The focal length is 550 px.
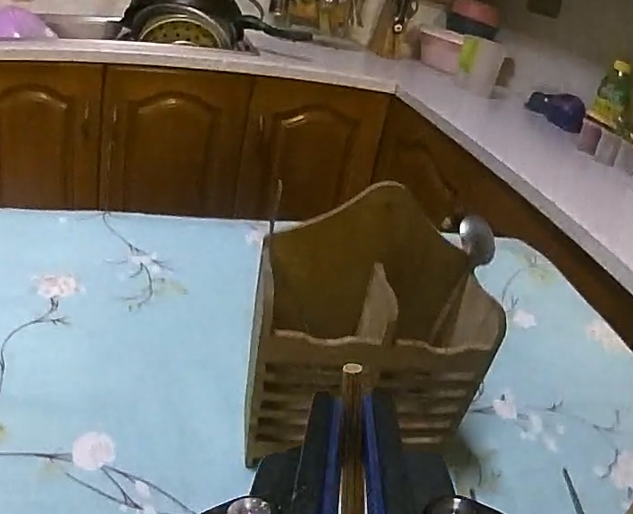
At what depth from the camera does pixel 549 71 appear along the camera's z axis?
1545mm

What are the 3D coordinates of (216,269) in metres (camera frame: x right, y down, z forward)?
(-0.100, 0.012, 0.546)

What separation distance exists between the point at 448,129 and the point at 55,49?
89.1 centimetres

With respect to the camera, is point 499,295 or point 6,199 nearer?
point 499,295

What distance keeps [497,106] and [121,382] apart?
50.46 inches

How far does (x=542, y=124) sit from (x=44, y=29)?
1.380 metres

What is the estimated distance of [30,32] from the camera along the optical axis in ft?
4.037

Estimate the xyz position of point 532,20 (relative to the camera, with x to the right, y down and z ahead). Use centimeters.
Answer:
(71.1, -79.3, 161.6)

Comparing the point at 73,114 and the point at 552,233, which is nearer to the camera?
the point at 552,233

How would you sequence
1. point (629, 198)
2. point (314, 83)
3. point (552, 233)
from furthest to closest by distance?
point (314, 83) → point (629, 198) → point (552, 233)

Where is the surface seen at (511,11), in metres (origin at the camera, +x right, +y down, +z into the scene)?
(0.679, -0.877, 1.727)

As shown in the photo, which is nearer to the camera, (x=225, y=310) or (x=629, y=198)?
(x=225, y=310)

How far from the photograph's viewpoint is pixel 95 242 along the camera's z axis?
543 millimetres

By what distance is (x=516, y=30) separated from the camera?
66.87 inches

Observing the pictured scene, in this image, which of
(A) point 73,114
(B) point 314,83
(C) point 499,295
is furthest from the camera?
(B) point 314,83

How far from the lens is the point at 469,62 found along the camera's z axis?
137.2 centimetres

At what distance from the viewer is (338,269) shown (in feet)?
1.148

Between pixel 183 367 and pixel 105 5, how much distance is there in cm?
152.1

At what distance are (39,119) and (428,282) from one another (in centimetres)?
113.8

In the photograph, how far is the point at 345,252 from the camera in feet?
1.135

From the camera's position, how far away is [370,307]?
34.3 cm

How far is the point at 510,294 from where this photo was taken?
612 mm

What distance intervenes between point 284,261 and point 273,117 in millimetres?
1041
